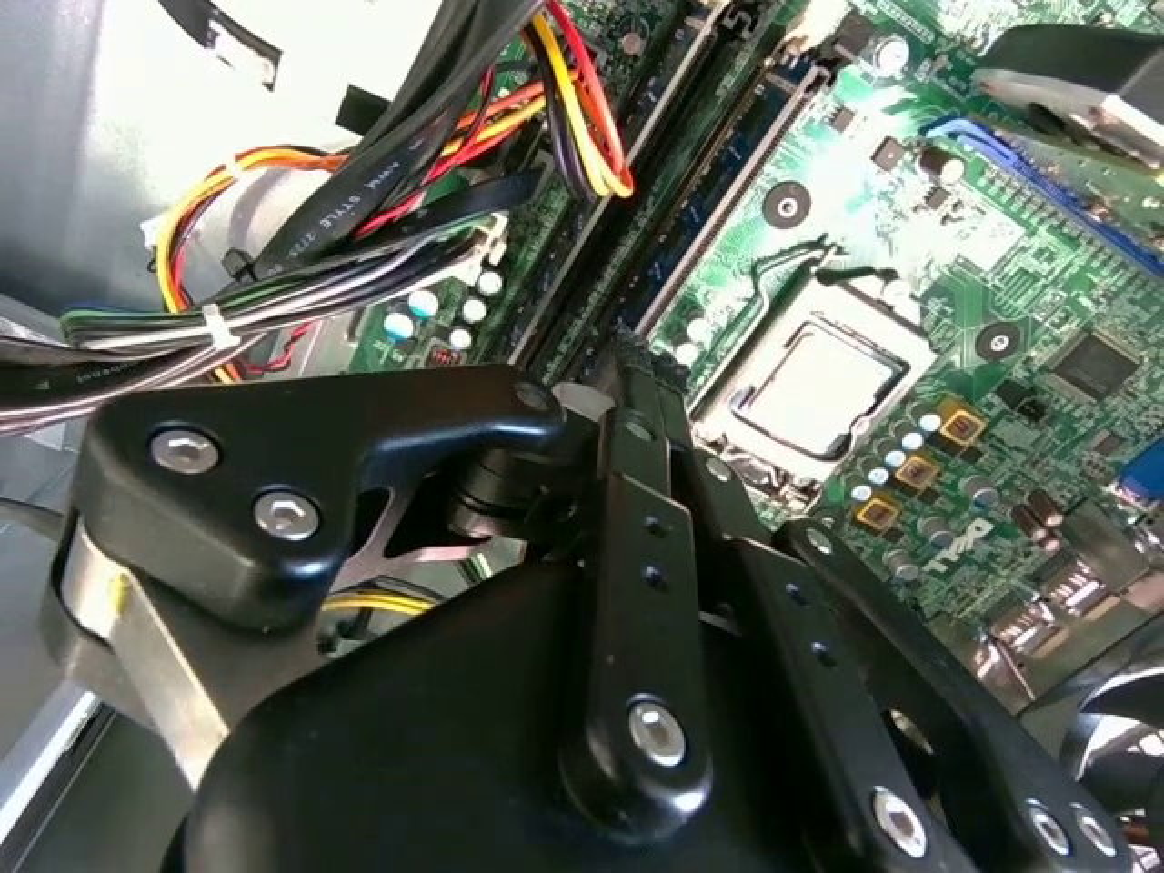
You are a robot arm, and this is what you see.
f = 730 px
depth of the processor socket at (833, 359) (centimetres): 20
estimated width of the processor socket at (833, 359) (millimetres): 55
